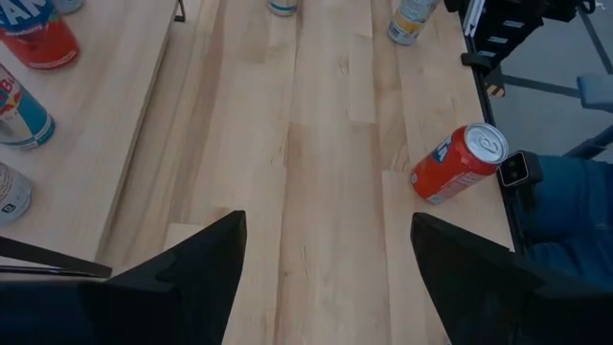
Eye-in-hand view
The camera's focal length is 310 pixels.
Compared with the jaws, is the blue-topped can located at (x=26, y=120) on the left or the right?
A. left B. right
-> A
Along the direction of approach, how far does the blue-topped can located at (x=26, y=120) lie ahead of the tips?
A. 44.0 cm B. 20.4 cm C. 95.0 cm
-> B
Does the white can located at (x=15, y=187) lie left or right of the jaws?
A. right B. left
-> B
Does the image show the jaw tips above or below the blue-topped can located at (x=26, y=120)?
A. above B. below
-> B
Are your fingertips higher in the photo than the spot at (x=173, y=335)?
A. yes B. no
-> A
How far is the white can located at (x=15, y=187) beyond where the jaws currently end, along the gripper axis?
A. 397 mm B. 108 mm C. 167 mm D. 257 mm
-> C
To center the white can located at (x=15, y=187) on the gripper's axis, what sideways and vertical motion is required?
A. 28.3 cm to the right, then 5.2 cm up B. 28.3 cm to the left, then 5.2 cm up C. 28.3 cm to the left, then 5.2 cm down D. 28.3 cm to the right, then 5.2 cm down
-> C
